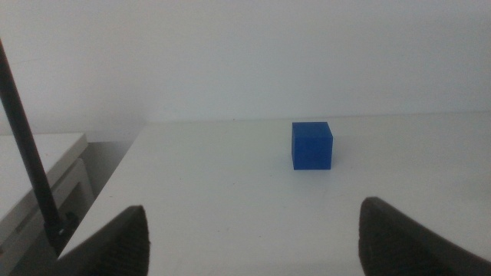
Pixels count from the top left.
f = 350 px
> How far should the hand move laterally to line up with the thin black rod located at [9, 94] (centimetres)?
Roughly 27.4 centimetres left.
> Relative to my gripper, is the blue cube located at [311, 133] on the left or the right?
Right, no doubt.
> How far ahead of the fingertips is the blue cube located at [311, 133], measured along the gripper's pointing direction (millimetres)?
About 338 millimetres.
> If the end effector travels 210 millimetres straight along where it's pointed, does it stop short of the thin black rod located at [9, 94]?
yep
